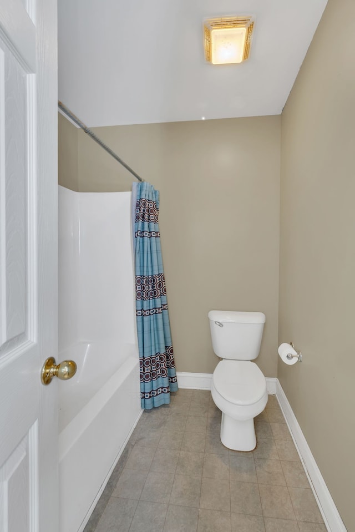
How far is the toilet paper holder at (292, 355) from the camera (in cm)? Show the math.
Opposite edges: (290, 342), (290, 359)
True span: about 10.8 cm
Span in the image = 359 - 342 = 17 px
Focal length: about 280 px
Distance from the camera = focal length * true span / span in the image = 280 * 10.8 / 17 = 177.9 cm
